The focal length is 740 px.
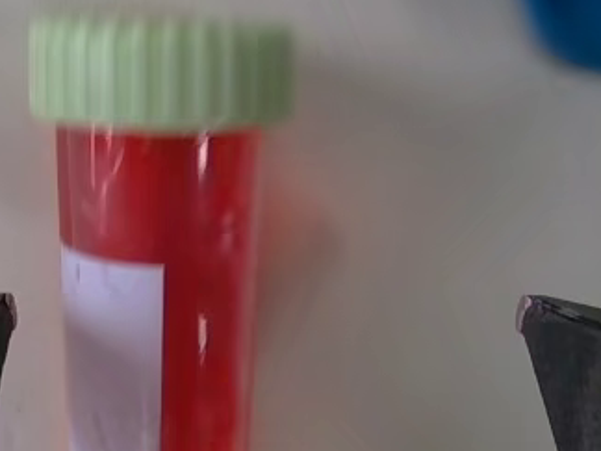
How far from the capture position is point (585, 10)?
0.123 meters

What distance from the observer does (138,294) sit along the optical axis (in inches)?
3.74

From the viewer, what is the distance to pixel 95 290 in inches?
3.79

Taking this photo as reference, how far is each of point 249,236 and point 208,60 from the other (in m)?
0.026

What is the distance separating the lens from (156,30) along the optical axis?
0.088m

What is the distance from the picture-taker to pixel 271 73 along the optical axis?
9.8 centimetres

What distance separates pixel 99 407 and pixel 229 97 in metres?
0.047

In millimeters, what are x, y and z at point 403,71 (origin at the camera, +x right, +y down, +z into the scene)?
(16, -25, 123)

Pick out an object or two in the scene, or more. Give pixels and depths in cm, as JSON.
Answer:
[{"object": "tube", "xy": [158, 433], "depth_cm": 10.1}]

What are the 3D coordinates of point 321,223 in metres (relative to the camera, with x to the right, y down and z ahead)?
(0.003, 0.000, 0.125)

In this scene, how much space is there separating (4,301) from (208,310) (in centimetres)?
2.8

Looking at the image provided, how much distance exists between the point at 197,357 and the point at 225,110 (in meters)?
0.034

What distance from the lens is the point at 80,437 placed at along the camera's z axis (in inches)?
4.14

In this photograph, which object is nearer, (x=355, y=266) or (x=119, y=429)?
(x=119, y=429)

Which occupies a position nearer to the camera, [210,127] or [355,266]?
[210,127]

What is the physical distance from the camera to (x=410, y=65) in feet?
0.403

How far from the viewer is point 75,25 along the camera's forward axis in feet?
0.306
